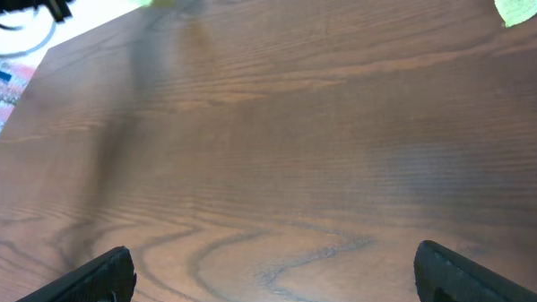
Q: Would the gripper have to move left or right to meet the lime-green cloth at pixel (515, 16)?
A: right
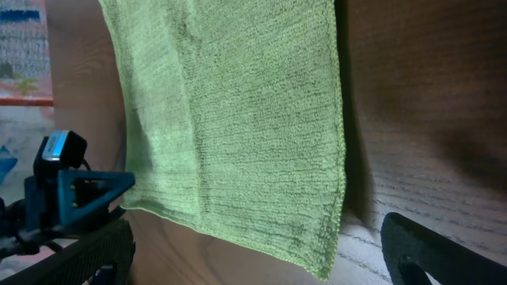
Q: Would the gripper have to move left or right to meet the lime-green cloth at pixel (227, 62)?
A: left
